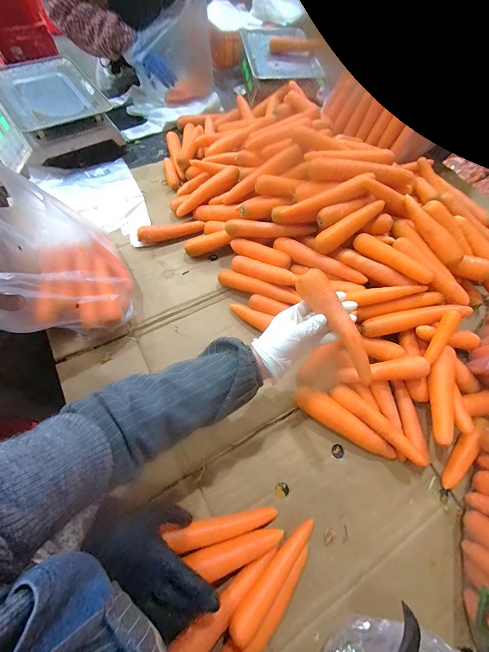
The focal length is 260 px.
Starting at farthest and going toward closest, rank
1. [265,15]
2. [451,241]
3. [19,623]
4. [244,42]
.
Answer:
[265,15] → [244,42] → [451,241] → [19,623]

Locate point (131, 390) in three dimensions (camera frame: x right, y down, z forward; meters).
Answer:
(-0.133, 0.076, 0.307)

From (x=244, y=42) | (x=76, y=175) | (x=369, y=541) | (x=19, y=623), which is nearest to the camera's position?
(x=19, y=623)

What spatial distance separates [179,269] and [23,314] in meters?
0.306

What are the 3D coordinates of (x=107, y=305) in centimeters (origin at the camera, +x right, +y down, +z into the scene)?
(-24.6, -3.6, 46.7)

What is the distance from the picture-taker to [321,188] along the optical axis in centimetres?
54.6

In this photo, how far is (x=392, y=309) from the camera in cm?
48.7

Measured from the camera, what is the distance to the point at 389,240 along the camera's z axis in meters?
0.519

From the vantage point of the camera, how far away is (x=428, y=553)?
1.335 ft

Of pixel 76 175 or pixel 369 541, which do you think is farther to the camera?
pixel 76 175

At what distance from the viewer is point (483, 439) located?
44.0cm

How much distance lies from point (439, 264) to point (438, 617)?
0.548 metres

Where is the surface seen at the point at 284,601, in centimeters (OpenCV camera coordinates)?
(5.4, 37.6, 35.4)

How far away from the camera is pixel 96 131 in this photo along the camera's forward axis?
698 millimetres

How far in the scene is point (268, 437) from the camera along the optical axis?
1.521 feet

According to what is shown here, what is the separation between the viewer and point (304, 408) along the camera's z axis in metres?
0.465

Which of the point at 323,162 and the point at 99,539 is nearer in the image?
the point at 99,539

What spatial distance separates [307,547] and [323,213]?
57.7 centimetres

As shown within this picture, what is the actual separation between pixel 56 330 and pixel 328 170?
2.063ft

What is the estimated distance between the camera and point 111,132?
28.12 inches

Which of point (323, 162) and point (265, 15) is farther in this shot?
point (265, 15)

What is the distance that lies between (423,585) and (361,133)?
3.166 ft

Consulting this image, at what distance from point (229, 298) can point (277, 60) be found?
34.83 inches
